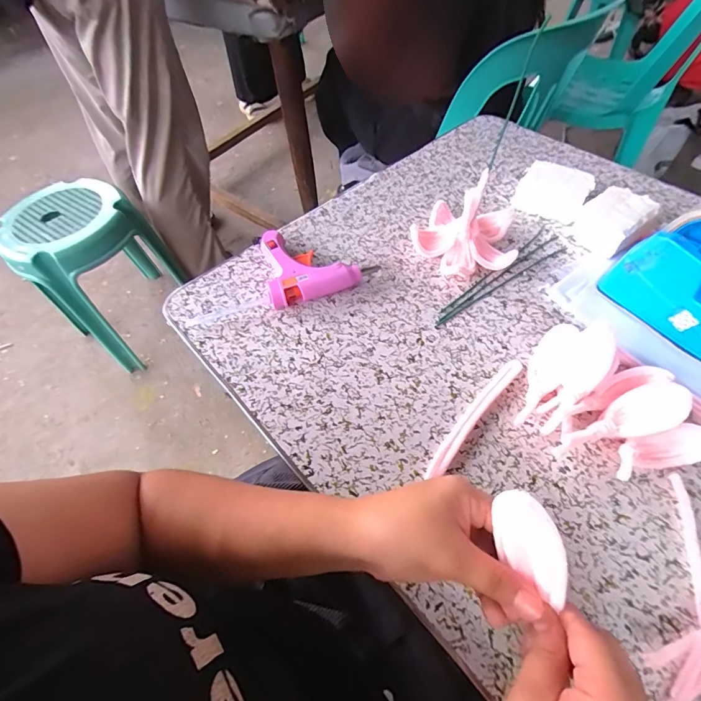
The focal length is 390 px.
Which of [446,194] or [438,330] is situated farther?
[446,194]

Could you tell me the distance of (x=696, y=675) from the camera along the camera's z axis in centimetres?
23.6

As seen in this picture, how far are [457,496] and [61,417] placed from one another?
126.5cm

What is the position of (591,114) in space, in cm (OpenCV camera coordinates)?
(66.6, -65.1, 107.7)

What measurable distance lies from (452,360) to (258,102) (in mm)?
1897

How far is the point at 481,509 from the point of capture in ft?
0.745

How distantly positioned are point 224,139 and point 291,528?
73.18 inches

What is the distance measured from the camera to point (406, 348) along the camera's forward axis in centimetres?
38.9

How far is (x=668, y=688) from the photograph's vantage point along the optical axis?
0.785ft

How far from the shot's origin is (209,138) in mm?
1882

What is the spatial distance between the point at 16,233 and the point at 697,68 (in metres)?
2.024

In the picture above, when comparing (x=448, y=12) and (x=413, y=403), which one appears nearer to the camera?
(x=413, y=403)

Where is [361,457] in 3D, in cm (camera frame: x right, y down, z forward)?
(0.9, 9.1, 33.1)

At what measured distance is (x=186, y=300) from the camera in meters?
0.437

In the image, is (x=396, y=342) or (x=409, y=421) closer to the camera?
(x=409, y=421)

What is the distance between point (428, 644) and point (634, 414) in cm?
28.2

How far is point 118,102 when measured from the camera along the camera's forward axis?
82.1 cm

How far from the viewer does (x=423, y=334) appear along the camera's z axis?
1.308 feet

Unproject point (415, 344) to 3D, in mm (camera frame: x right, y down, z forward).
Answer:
(65, -6, 391)

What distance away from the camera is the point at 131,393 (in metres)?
1.155

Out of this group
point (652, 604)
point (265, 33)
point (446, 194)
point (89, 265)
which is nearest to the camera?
point (652, 604)

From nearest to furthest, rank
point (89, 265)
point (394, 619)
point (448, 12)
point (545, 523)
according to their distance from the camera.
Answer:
point (545, 523), point (394, 619), point (448, 12), point (89, 265)

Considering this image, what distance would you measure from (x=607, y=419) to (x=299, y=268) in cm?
32.0
